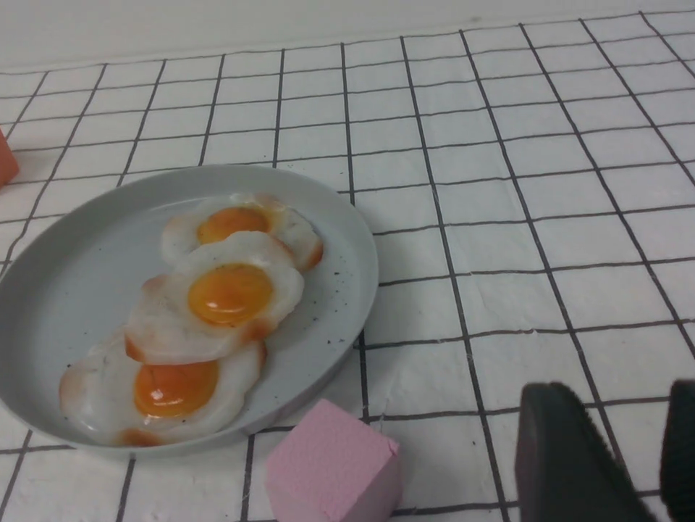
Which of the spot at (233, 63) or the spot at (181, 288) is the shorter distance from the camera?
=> the spot at (181, 288)
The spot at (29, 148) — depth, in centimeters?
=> 45.6 centimeters
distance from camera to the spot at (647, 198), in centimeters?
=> 36.1 centimeters
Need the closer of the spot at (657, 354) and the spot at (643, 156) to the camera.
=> the spot at (657, 354)
